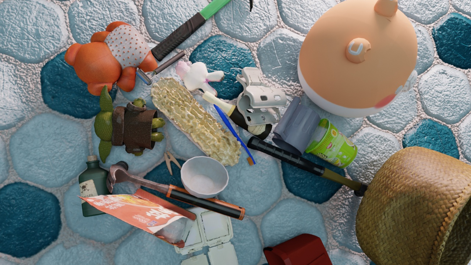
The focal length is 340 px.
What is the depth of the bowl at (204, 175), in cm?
74.7
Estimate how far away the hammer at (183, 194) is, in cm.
74.3
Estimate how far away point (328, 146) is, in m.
0.793
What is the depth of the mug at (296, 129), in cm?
81.7
